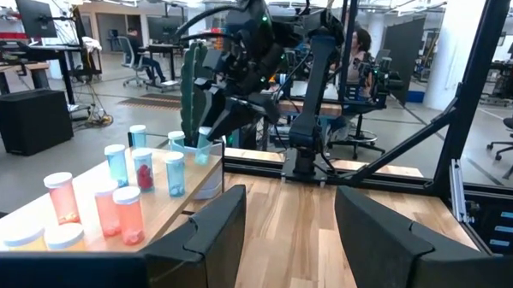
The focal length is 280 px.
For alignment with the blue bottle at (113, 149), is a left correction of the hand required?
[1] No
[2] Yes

[2]

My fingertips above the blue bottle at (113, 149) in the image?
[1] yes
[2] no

[2]

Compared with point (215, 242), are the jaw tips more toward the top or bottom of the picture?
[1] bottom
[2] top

[2]

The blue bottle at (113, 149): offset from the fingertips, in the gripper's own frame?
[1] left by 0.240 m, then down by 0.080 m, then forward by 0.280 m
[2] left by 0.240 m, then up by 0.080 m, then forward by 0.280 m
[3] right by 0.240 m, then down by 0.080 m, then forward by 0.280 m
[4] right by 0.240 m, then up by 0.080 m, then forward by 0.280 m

[1]

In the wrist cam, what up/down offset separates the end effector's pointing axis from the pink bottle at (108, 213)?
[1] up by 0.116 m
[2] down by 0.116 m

[2]

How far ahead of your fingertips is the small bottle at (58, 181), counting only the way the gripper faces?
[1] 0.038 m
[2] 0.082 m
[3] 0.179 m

[3]

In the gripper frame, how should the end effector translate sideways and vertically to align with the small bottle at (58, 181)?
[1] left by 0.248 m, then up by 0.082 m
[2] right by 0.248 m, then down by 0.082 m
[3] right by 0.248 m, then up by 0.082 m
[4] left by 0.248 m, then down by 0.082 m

[4]

